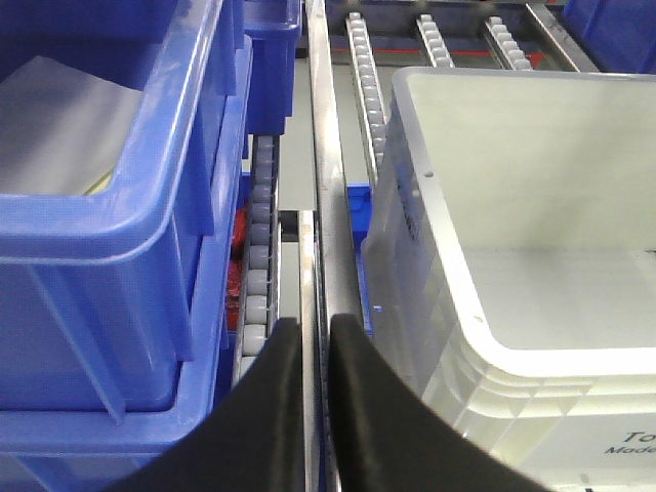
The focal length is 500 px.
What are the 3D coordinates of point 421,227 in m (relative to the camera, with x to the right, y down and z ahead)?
(0.070, 0.003, 0.334)

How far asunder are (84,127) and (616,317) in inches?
21.93

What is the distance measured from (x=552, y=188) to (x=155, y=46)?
446 mm

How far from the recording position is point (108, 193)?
0.18 meters

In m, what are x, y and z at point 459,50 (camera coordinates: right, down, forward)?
(0.290, -0.343, 1.023)

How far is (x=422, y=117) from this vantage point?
1.458ft

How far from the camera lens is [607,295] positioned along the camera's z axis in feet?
1.82

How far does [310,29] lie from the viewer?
92.2 centimetres

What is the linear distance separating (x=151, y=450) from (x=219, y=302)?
9.7 centimetres

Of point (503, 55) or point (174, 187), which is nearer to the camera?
point (174, 187)

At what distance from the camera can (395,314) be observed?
0.44 meters

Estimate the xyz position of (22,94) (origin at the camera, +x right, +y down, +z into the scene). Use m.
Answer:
(-0.278, -0.121, 0.489)

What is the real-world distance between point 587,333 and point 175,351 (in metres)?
0.43

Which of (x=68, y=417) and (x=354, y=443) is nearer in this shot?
(x=354, y=443)

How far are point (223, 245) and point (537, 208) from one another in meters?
0.36

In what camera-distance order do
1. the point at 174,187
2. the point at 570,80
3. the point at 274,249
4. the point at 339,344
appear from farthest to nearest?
the point at 274,249 → the point at 570,80 → the point at 174,187 → the point at 339,344

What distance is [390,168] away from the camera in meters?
0.43

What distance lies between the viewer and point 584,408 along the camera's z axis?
11.03 inches

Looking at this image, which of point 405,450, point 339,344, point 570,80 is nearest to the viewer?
point 405,450

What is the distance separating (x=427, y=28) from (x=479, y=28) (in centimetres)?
12.5

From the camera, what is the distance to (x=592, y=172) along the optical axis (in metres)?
0.52

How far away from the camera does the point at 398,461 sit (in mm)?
67

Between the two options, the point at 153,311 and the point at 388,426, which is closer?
the point at 388,426
